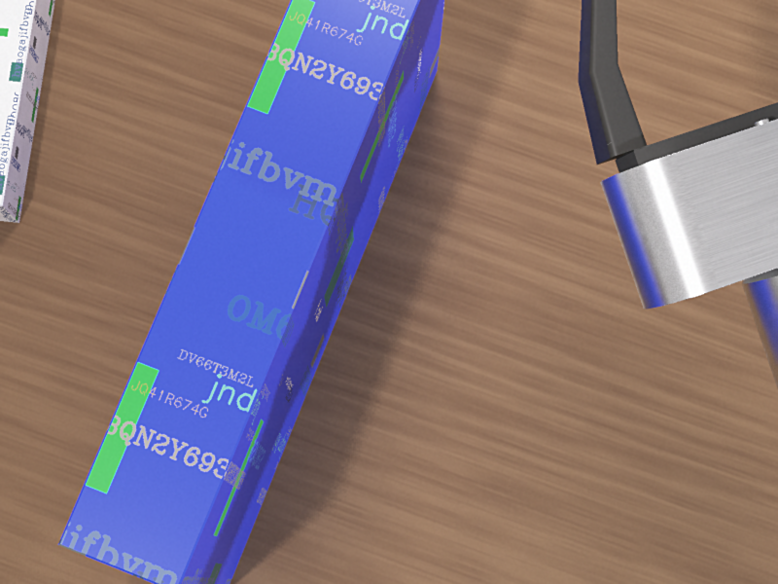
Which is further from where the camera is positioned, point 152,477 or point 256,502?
point 256,502

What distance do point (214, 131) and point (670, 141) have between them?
384 mm

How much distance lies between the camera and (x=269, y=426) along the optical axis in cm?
69.9

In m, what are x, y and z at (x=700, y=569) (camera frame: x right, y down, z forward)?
(0.165, 0.147, 0.796)

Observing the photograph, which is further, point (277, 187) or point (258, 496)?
point (258, 496)

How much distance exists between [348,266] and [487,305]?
0.297ft

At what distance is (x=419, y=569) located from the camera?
0.795 metres

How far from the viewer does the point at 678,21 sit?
854 mm

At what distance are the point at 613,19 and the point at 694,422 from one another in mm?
351

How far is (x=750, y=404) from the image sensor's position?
2.666ft

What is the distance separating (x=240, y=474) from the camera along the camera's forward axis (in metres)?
0.658

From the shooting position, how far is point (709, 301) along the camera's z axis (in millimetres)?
823

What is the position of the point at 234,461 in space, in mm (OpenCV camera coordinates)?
(-64, 70, 621)

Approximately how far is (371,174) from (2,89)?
0.221 m

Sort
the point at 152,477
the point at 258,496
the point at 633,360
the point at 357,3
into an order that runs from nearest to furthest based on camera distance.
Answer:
1. the point at 152,477
2. the point at 357,3
3. the point at 258,496
4. the point at 633,360

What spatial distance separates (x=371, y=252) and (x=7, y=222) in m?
0.201

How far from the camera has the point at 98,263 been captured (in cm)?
82.6

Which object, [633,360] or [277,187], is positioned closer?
[277,187]

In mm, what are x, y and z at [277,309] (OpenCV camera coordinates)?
(-46, 7, 620)

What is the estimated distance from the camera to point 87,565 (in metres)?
0.794

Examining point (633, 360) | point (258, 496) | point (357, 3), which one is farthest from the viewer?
point (633, 360)

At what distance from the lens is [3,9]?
81.2 cm

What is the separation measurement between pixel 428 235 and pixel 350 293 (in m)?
0.054
